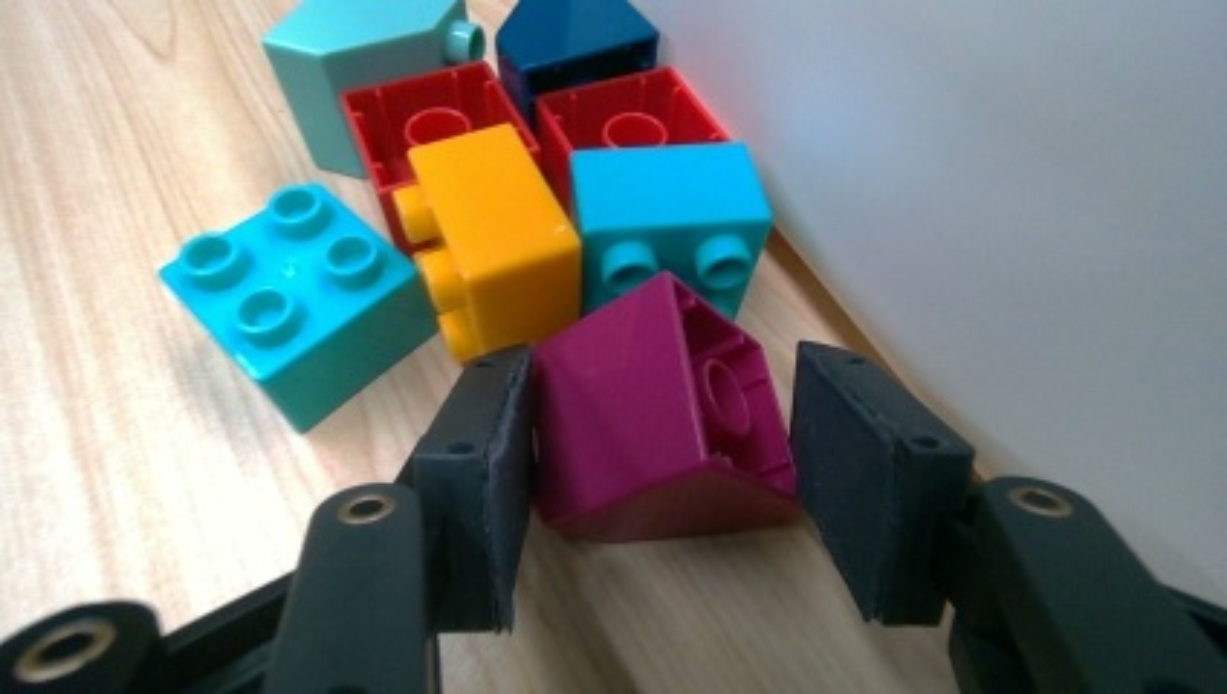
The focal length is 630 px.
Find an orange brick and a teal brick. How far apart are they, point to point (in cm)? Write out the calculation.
Orange brick: at (499, 244), depth: about 9.6 cm
Teal brick: at (296, 299), depth: about 10.1 cm
Difference in the image plane: about 3.5 cm
Depth difference = 10.1 - 9.6 = 0.5 cm
Total distance = sqrt(difference in the image plane^2 + depth difference^2) = sqrt(3.5^2 + 0.5^2) = 3.5 cm
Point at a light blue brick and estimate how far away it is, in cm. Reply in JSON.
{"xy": [667, 218], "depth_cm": 10.1}
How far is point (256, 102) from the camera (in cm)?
15.8
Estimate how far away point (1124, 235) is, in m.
0.067
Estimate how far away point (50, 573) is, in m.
0.097
